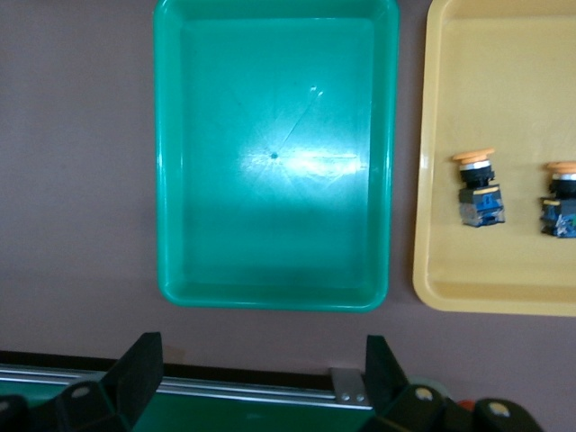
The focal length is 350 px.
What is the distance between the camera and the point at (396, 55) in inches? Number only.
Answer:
13.7
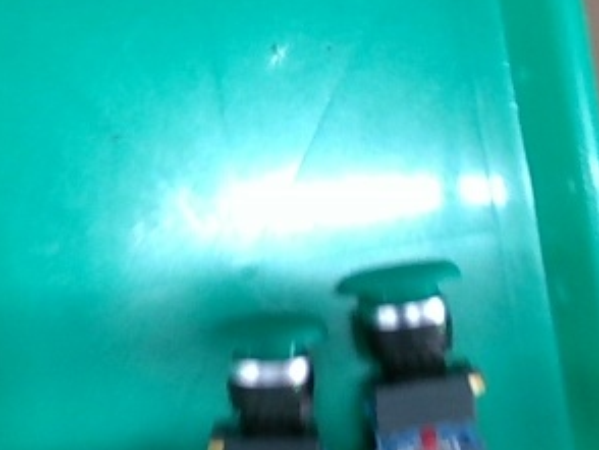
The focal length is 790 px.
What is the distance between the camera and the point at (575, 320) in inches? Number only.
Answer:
11.0
